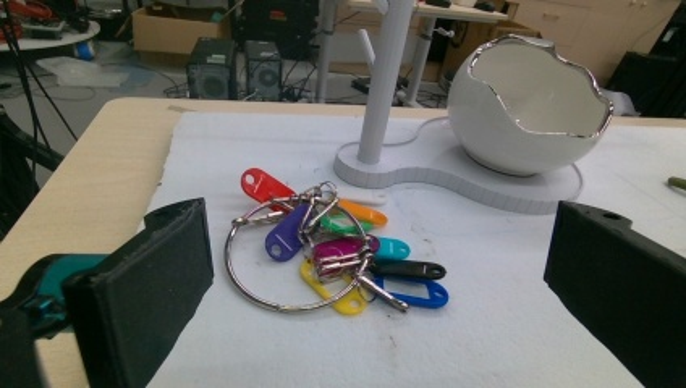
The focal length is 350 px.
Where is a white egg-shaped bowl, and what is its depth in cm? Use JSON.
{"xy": [526, 113], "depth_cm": 36.9}
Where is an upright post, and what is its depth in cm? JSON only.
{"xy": [389, 73], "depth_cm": 27.0}
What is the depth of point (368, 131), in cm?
29.7
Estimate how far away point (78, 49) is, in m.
2.173
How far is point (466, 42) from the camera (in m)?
2.387
